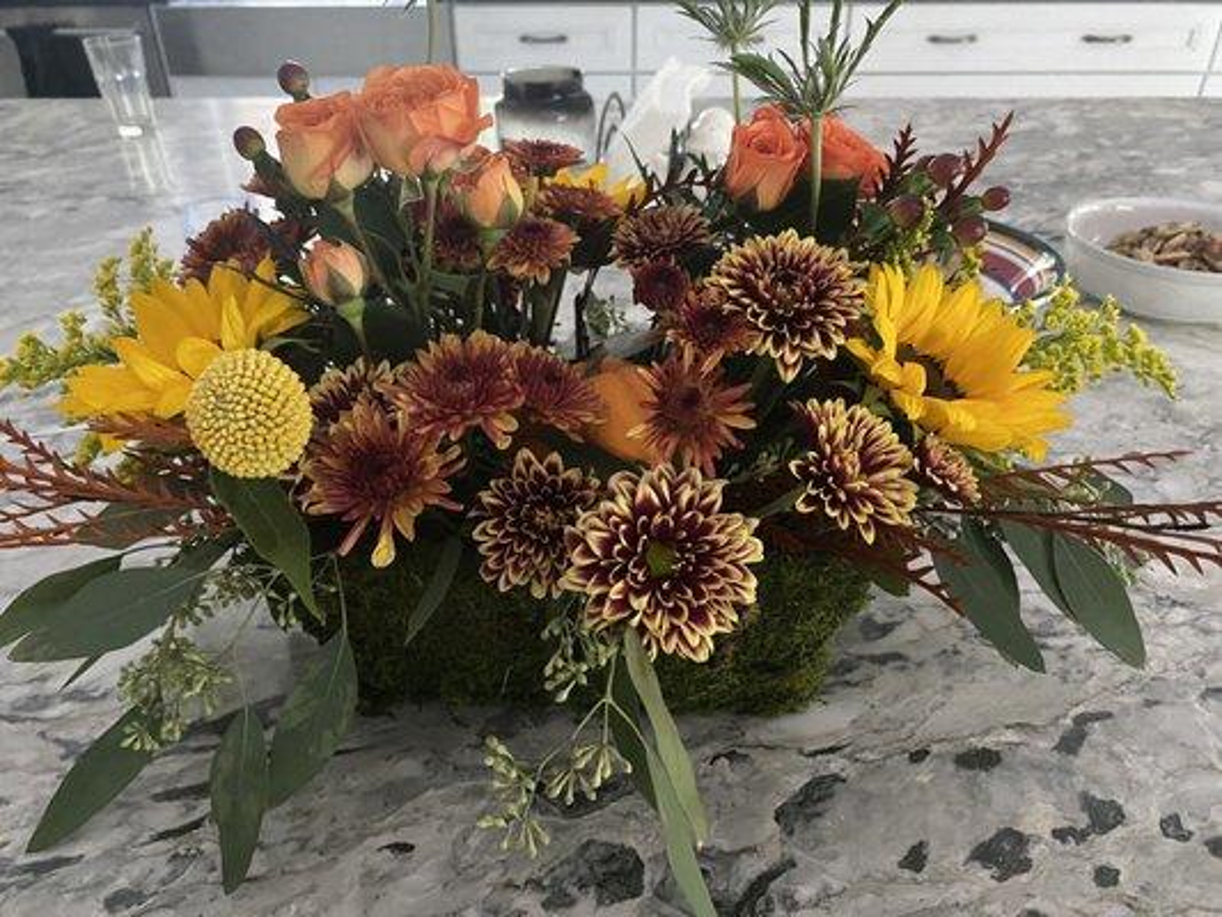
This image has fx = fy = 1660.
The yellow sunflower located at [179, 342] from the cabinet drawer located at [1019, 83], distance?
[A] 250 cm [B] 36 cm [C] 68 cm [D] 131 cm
A

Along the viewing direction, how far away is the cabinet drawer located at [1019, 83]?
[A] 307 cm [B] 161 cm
A

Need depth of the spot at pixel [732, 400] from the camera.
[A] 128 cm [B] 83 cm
B

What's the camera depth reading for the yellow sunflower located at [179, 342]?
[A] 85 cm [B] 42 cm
A

